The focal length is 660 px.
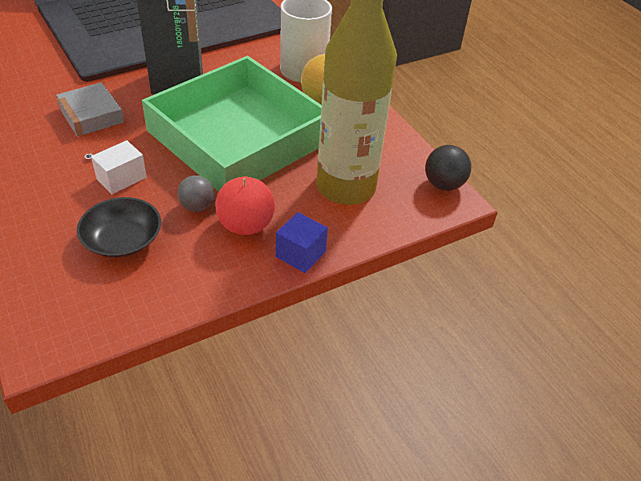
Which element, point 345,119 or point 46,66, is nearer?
point 345,119

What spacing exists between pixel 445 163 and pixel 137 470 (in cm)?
104.2

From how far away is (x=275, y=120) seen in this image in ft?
2.98

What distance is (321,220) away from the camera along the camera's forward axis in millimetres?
784

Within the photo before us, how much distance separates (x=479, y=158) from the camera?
2262mm

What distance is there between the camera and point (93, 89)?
0.90 m

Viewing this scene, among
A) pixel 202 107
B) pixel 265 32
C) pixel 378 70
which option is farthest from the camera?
pixel 265 32

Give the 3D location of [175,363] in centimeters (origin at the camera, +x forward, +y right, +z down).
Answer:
(163.6, -36.0, 30.6)

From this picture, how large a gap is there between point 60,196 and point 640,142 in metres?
2.18

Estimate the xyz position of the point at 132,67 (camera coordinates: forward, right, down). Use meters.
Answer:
(0.975, -0.278, -0.256)

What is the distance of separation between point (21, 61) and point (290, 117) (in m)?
0.42

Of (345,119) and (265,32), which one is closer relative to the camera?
(345,119)

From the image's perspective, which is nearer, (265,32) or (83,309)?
(83,309)

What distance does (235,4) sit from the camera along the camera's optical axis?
3.648ft

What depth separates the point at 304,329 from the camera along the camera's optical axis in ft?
5.67

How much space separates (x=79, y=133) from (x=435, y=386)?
1.10 meters

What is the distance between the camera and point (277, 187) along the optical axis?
0.82 metres

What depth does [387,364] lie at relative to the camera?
5.474 ft

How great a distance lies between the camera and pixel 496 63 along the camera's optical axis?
2.69 metres

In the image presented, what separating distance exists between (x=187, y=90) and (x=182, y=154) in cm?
10.6

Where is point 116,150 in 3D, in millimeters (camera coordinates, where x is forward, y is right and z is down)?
(796, -246, -109)

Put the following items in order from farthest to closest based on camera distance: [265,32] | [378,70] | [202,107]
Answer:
[265,32] → [202,107] → [378,70]

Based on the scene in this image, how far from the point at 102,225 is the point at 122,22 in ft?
1.48
